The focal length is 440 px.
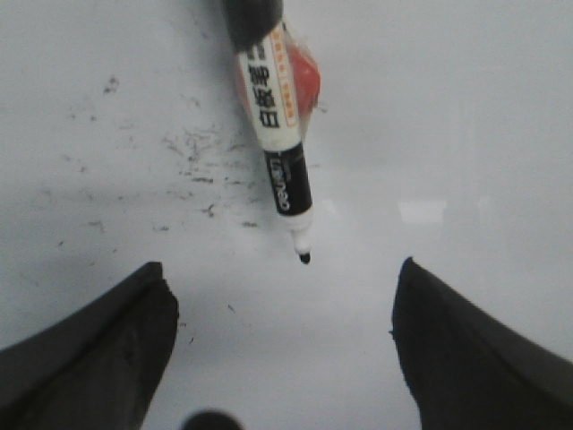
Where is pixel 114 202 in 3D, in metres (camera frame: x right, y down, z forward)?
(-0.076, 0.003, 0.193)

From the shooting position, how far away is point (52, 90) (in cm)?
16.5

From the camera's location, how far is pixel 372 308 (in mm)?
238

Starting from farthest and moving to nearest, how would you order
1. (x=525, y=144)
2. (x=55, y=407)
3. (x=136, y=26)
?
(x=525, y=144) > (x=136, y=26) > (x=55, y=407)

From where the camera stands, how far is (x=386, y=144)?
0.600 ft

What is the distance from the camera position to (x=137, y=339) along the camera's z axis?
0.093 metres

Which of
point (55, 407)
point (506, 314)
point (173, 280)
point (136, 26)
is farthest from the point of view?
point (506, 314)

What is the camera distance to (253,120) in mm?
150

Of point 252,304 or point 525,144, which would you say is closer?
point 525,144

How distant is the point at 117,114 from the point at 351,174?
0.098m

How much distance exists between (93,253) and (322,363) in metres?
0.146

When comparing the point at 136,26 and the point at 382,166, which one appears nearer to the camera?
the point at 136,26

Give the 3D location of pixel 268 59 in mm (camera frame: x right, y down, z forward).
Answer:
(-6, -42, 135)

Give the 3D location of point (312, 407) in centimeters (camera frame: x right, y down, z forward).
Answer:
(1.6, 14.0, 29.2)

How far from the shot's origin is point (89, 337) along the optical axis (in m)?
0.078

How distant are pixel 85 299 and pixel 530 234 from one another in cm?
22.2

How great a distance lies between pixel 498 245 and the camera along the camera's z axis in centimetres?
21.6

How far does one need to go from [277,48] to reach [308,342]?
6.92 inches

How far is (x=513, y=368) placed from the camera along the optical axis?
0.070m

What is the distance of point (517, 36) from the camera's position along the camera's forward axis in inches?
6.33

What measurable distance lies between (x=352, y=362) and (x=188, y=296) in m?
0.109

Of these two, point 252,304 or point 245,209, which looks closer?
point 245,209

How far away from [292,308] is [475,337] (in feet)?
0.532
